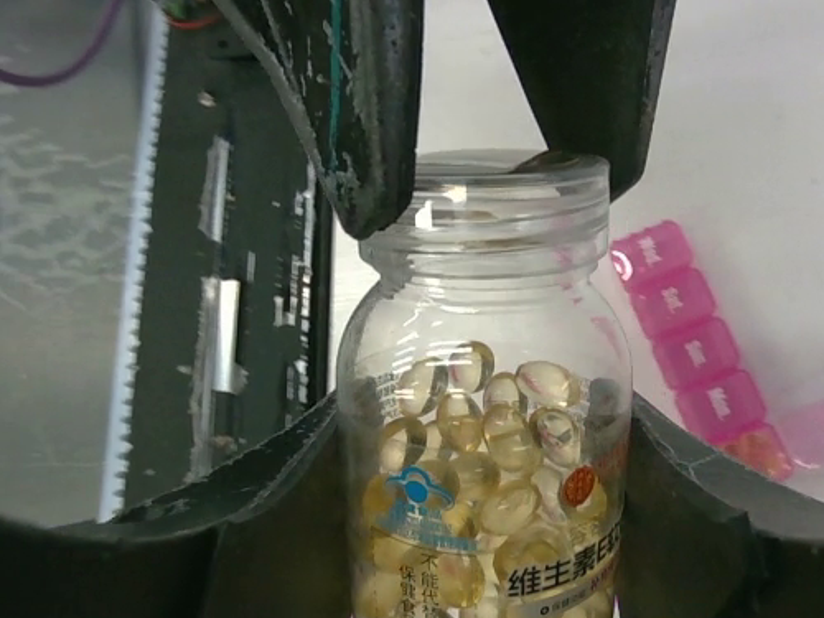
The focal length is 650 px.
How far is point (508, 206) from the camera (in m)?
0.083
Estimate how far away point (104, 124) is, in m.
0.443
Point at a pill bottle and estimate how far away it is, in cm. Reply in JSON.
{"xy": [485, 358], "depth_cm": 9.0}
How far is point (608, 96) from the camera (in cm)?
9.4
